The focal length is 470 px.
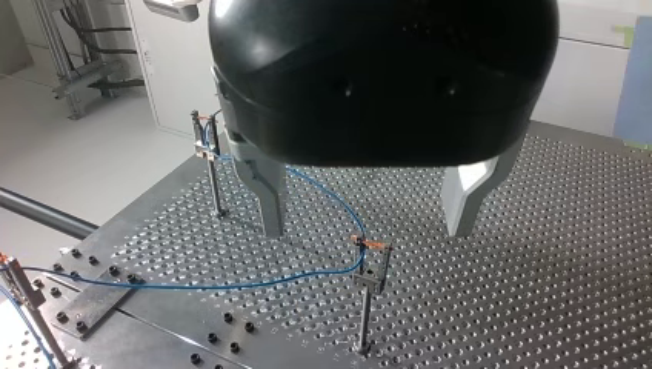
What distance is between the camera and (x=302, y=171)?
793 mm

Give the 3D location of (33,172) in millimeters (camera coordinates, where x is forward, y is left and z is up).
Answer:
(1964, 1242, 92)

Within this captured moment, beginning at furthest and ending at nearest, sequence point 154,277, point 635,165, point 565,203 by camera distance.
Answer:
point 635,165, point 565,203, point 154,277

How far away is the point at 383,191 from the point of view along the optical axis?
75.8 cm

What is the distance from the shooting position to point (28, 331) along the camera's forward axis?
0.536m

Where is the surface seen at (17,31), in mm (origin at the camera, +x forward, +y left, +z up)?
(2637, 1762, 923)

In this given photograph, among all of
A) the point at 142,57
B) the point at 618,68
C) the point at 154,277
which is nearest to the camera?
the point at 154,277

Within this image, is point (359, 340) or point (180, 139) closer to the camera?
point (359, 340)

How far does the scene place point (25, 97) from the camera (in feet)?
8.094

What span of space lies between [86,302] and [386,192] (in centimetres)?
44.9

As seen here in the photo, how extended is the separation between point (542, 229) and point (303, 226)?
0.353 m

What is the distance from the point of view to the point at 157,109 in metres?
2.139

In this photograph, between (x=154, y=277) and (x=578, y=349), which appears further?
(x=154, y=277)

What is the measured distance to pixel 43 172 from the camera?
196.5 cm

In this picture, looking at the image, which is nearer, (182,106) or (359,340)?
(359,340)

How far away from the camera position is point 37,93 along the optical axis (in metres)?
2.509

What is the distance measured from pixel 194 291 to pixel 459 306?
32.9 centimetres

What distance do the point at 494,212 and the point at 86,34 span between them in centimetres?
219.7

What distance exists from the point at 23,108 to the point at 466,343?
101.89 inches

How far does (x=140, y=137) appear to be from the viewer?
218.5 centimetres

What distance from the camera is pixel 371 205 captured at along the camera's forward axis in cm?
73.1

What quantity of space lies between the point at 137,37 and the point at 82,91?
0.645 m

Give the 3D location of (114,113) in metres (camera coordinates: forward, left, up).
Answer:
(2.358, 1.081, 0.411)
